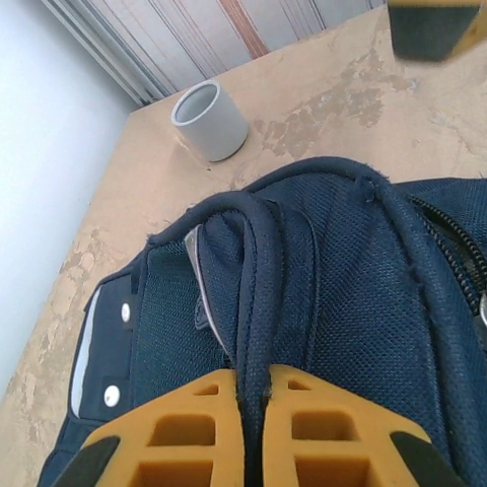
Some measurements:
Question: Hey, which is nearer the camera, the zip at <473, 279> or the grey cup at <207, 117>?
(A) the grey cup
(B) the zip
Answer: B

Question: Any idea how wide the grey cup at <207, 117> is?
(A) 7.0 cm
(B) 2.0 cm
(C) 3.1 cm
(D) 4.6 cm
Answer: A

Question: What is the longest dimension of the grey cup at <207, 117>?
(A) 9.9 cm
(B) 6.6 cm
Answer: A

